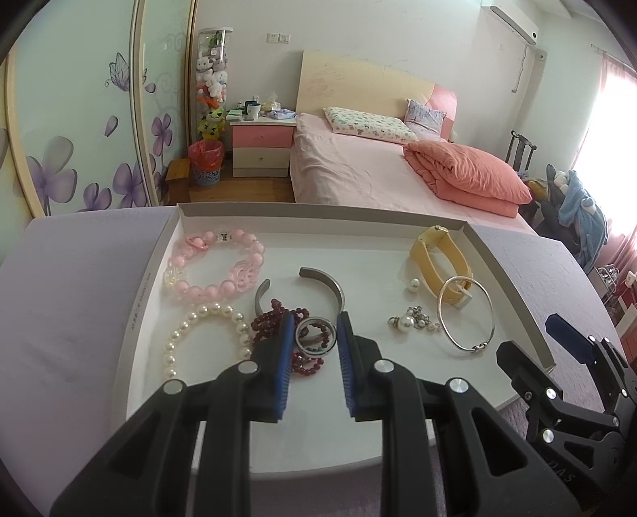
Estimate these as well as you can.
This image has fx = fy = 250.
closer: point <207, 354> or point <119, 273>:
Point <207, 354>
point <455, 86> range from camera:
169 centimetres
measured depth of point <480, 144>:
218 centimetres
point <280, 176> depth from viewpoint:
181 centimetres
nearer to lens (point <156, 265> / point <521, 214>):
Point <156, 265>
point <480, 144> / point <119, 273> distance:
316 centimetres
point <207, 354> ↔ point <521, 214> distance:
284 centimetres
